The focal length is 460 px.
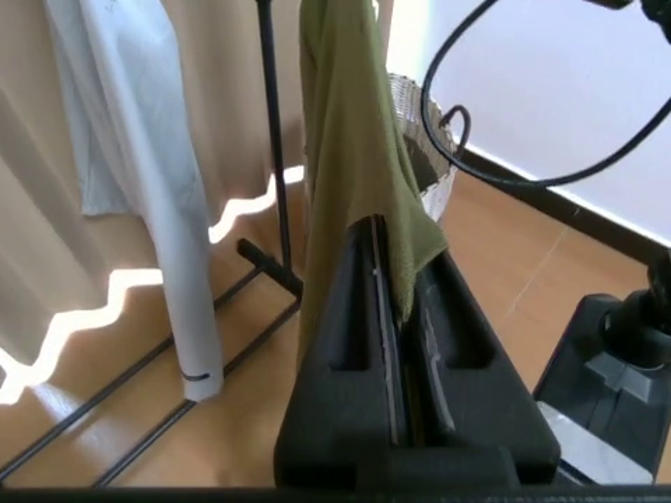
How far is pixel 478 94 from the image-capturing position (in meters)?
1.414

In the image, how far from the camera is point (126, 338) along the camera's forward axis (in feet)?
3.696

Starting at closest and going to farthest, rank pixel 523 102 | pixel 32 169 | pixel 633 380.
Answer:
pixel 633 380, pixel 32 169, pixel 523 102

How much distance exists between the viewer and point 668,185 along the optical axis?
1.164 m

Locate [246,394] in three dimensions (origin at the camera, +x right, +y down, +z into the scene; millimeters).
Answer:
(-201, 326, 1049)

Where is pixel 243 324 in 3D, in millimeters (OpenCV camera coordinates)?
(-230, 184, 1161)

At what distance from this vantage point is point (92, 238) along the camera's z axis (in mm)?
1045

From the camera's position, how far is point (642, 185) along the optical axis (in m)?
1.212

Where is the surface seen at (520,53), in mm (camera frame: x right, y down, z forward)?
(518, -554, 1254)

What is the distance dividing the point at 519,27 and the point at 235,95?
786mm

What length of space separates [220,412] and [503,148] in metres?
1.143

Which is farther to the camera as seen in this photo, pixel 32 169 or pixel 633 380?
pixel 32 169

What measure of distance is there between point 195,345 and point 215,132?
0.623 m

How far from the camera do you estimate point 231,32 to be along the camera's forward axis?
1.006 m

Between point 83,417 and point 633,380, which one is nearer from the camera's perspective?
point 633,380

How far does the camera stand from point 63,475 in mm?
928

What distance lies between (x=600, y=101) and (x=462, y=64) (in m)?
0.422

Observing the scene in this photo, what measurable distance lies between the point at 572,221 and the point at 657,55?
0.524m

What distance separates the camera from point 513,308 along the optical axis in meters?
1.233

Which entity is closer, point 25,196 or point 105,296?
point 25,196

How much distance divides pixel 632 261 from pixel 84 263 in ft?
4.988

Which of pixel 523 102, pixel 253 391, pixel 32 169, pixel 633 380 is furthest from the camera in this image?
pixel 523 102

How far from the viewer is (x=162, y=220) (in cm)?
54.0
